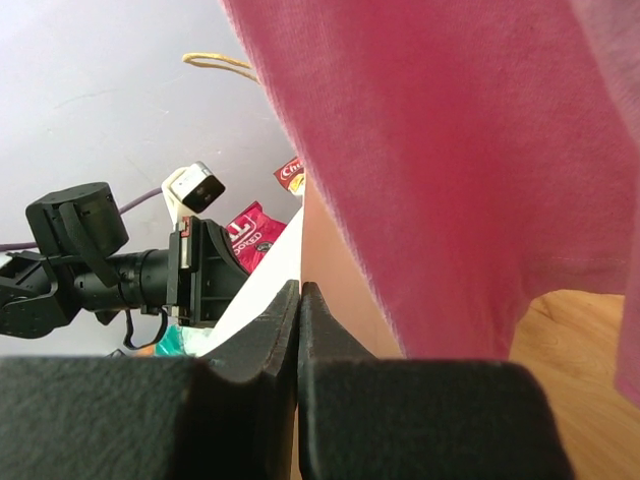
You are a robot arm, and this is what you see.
Question: Which of point 425,248 and point 123,430 is at the greater distance from the camera? Answer in a sentence.
Answer: Between point 425,248 and point 123,430, the one lying at greater depth is point 425,248.

Question: Which is the more distant of point 333,468 and point 341,354? Answer in a sentence.
Answer: Ranking point 333,468 and point 341,354 by depth, the farther comes out as point 341,354.

Question: Judging from the image, how far is point 30,189 from point 28,238? Answer in a sentence.
Answer: Measured in 3D, the distance from point 30,189 to point 28,238 is 0.089 metres.

Question: Give me the depth of point 368,116. Answer in a sentence.
Answer: The camera sees point 368,116 at a depth of 0.083 metres.

Question: What is the true 3D distance from point 123,430 to point 368,116? Answer in a sentence.
Answer: The real-world distance between point 123,430 and point 368,116 is approximately 0.072 metres.

Question: Estimate the real-world distance between point 341,354 and point 425,248. Answer in a sentence.
Answer: A string stretched from point 341,354 to point 425,248 would measure 0.035 metres.

